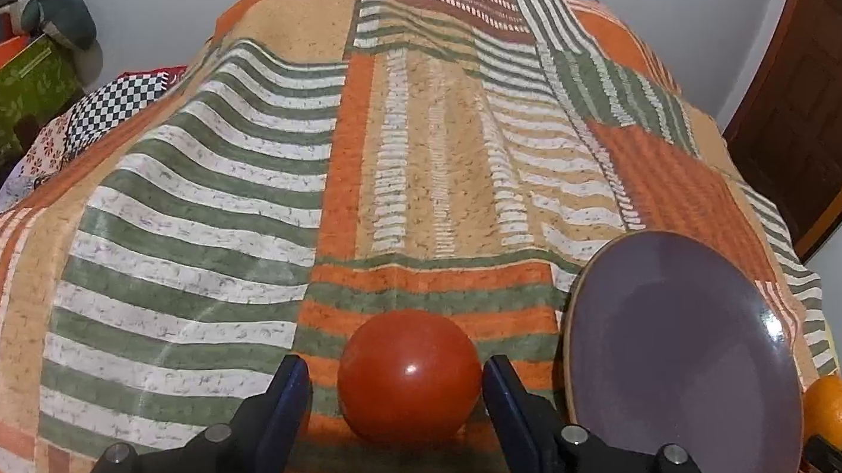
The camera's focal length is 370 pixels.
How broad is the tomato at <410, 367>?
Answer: 4.1 centimetres
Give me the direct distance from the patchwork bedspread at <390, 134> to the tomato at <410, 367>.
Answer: 16.6 centimetres
